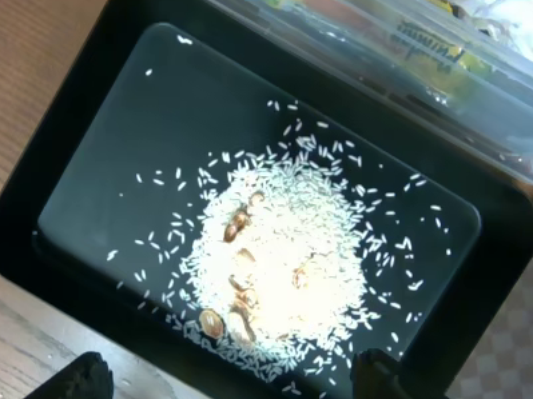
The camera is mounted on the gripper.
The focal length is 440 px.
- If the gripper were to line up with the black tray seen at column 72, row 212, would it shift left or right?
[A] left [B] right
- [A] left
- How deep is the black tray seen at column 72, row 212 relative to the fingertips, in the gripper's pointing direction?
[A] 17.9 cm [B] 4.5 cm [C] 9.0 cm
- [A] 17.9 cm
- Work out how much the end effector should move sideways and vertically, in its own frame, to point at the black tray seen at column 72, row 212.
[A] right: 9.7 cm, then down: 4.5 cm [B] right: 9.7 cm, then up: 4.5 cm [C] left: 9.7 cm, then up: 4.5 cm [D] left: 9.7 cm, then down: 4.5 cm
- [D] left: 9.7 cm, then down: 4.5 cm
